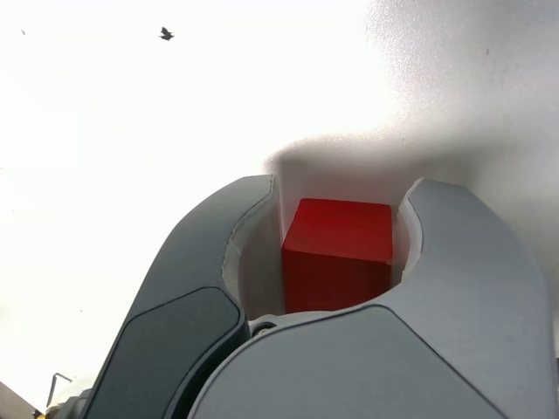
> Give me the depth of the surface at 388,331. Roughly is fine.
6 centimetres
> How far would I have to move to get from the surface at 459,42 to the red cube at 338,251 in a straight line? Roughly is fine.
8 centimetres
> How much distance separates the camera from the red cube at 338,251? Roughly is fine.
12 centimetres
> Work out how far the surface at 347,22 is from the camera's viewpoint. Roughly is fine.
12 centimetres
